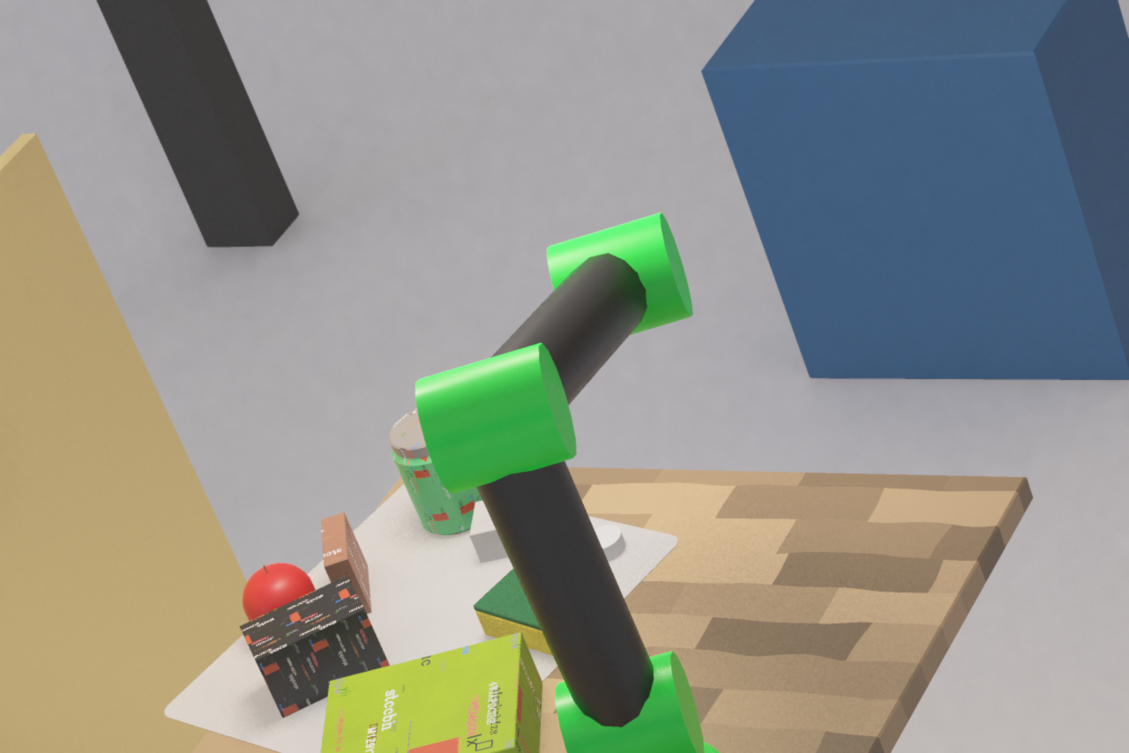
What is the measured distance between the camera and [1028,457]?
480.0 cm

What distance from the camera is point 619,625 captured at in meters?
3.09

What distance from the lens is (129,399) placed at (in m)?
3.98

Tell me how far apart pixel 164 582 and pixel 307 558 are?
3.775 feet

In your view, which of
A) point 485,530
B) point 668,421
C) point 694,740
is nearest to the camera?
point 694,740

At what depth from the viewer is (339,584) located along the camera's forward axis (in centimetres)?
358.9

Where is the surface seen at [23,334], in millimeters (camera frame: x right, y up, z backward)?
(-579, 45, -3829)

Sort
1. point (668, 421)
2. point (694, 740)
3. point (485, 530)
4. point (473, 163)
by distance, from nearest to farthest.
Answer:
point (694, 740) → point (485, 530) → point (668, 421) → point (473, 163)

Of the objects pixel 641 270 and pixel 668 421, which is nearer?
pixel 641 270

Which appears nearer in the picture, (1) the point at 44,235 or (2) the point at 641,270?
(2) the point at 641,270

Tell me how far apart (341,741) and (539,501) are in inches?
19.85

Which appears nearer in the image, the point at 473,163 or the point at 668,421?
the point at 668,421

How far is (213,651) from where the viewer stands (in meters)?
4.11

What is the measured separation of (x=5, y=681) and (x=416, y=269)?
6.803 ft

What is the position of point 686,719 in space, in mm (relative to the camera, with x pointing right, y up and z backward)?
(107, -302, -3150)

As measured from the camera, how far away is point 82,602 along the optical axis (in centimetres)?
391.3

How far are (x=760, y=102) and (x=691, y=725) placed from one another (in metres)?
1.83

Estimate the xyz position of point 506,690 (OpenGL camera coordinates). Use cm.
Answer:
(-5.4, -29.6, -336.5)

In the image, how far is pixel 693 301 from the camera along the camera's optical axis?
542.2cm

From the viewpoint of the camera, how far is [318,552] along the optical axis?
5.18 m

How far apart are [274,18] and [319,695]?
3390 mm

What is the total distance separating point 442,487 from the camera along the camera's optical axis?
369.9cm

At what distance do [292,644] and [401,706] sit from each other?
0.18m
